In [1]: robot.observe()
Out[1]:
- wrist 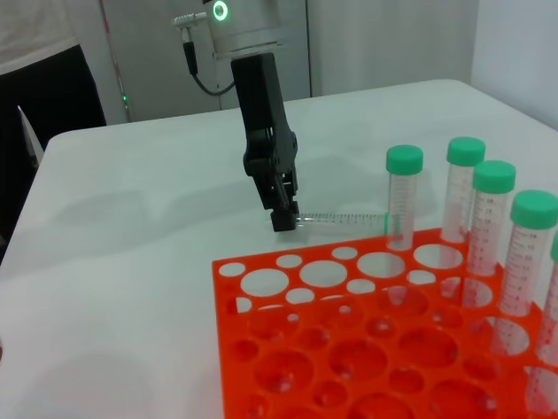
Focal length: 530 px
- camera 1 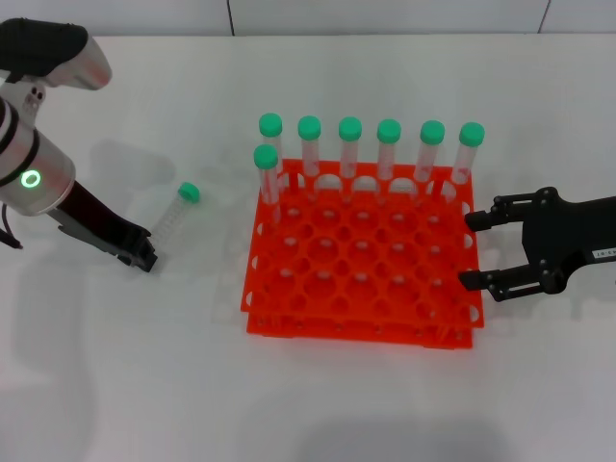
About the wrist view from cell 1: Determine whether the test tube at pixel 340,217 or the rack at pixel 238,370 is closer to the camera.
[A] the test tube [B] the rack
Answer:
[B]
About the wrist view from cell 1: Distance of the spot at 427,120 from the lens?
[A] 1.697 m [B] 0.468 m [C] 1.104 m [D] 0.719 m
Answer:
[D]
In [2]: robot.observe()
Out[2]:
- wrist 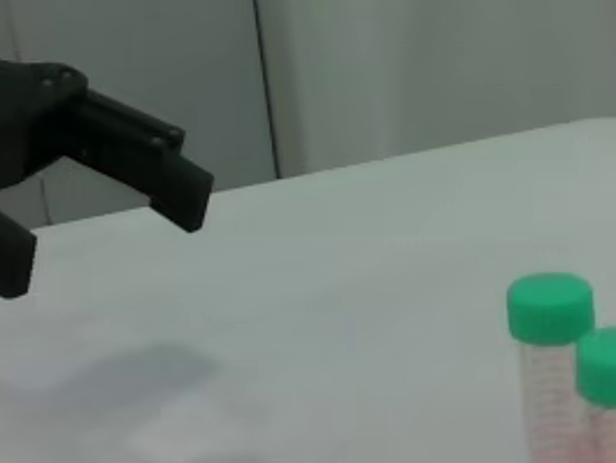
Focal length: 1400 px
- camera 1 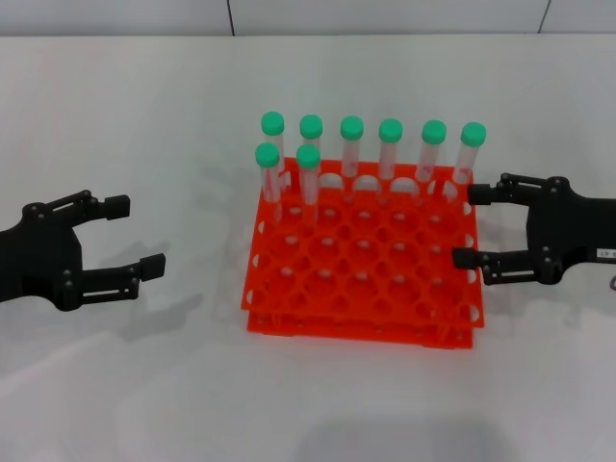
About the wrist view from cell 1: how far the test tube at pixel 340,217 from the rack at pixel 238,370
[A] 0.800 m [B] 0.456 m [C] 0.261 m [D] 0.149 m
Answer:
[C]
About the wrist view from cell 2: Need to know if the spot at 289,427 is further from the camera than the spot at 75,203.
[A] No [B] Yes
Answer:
[A]
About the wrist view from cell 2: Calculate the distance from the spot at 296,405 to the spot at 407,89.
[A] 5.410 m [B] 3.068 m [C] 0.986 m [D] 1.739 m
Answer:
[C]
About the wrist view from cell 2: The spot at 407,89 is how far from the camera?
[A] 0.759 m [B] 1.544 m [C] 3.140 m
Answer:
[B]
